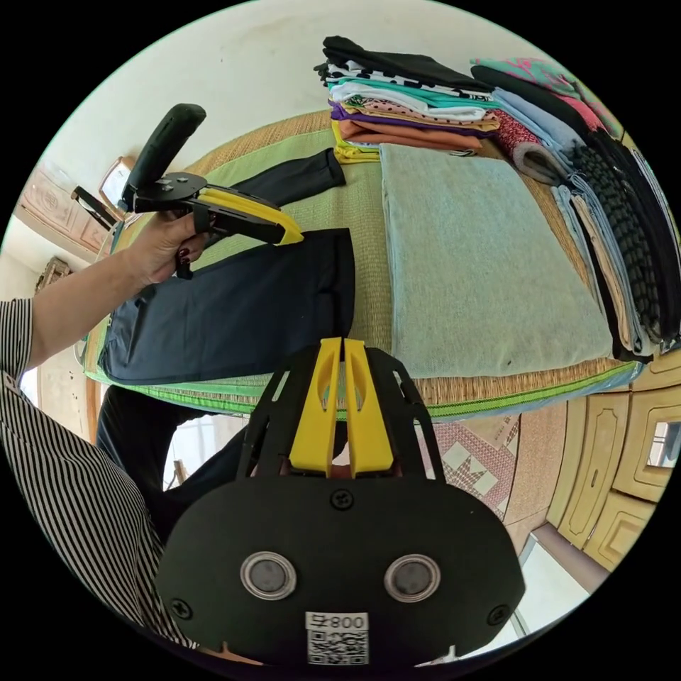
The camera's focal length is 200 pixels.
depth reading for the point at (479, 220): 16.0 centimeters
Euclidean the point at (479, 220)–the point at (284, 306): 23.4 centimeters
the point at (481, 220) / the point at (322, 328) distance: 21.0 centimeters
depth of the point at (322, 328): 18.7 centimeters
the point at (284, 306) distance to camera: 20.2 centimeters
camera depth of the point at (481, 220): 15.9 centimeters
sensor-to-point at (274, 278) distance: 21.1 centimeters
